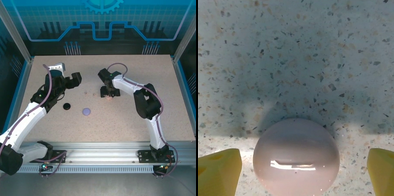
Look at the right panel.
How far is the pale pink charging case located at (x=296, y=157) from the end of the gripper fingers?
0.6 cm.
